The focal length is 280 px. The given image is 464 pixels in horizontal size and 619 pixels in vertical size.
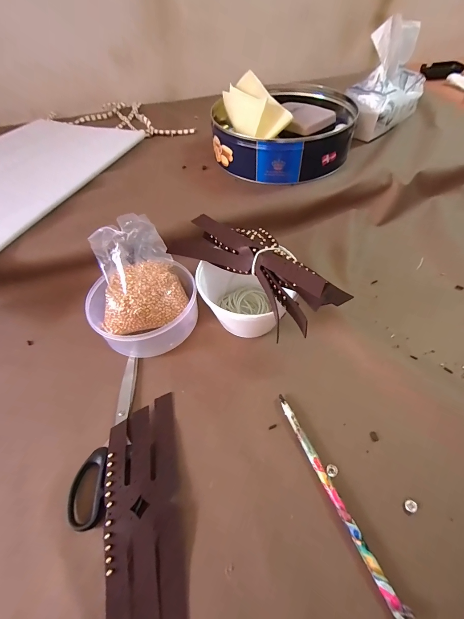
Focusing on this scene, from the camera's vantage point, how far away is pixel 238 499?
0.921 feet

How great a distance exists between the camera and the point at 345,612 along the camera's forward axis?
232 mm

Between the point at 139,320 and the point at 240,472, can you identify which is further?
the point at 139,320

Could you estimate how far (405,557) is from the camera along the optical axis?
0.249 m

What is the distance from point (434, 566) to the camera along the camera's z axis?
0.801 feet

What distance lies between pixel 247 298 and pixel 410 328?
226 mm

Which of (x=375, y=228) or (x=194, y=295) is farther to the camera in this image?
(x=375, y=228)

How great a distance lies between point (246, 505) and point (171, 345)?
200mm

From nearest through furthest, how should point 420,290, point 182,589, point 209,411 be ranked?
point 182,589
point 209,411
point 420,290

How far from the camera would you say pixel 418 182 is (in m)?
0.495

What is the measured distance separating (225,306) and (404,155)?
452 mm

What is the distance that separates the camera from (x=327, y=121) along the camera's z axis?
1.541ft

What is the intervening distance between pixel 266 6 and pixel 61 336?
918 mm

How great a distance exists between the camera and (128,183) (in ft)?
1.695

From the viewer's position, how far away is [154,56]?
2.309 ft

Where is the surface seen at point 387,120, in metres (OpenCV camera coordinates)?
(0.304, -0.368, 0.551)

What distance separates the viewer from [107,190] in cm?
50.0

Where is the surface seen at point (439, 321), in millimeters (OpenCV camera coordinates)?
(286, 16, 388)

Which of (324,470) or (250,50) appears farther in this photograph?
(250,50)

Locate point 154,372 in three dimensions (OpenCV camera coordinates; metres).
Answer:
(-0.099, 0.080, 0.360)

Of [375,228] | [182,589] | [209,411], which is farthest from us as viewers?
[375,228]

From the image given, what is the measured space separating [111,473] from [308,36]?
1091mm

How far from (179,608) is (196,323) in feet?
0.920
